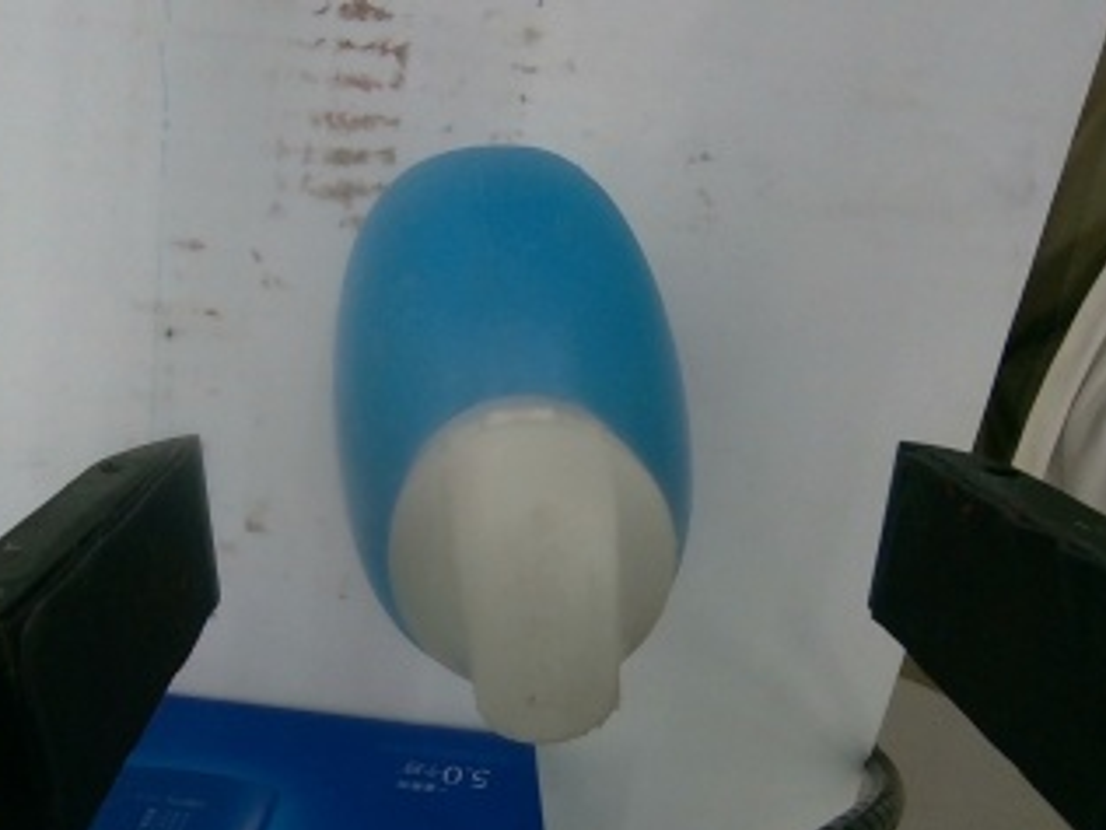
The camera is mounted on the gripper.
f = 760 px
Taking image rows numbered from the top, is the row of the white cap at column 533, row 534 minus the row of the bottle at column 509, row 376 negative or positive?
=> Positive
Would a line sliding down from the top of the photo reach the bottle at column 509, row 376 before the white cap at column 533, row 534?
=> Yes
